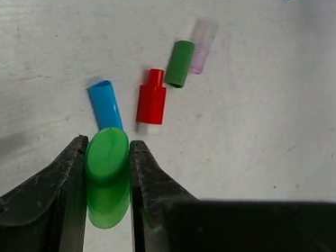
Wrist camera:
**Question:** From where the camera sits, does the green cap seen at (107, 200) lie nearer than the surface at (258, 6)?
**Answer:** Yes.

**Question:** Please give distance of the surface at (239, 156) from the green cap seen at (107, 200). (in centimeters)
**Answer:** 22.0 cm.

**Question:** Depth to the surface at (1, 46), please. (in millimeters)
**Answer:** 151 mm.

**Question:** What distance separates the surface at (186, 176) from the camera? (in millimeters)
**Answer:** 267 mm.

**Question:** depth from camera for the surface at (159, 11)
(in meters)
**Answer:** 0.222 m.

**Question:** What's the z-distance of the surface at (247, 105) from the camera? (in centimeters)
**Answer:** 31.5 cm.

